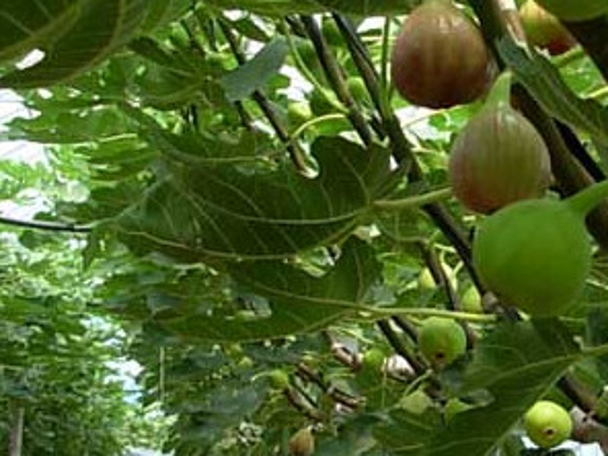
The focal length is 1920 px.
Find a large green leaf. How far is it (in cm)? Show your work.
Position in the image: (255, 202)
Opposite edges: (114, 224), (395, 183)
Span in the image = √((395 - 114)² + (224 - 183)²) = 284 px
True span ≈ 15.8 cm
Depth = focal length × true span / span in the image = 1920 × 15.8 / 284 = 106.8 cm
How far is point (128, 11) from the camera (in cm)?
86.4
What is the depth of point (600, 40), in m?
0.751
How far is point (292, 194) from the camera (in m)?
1.057
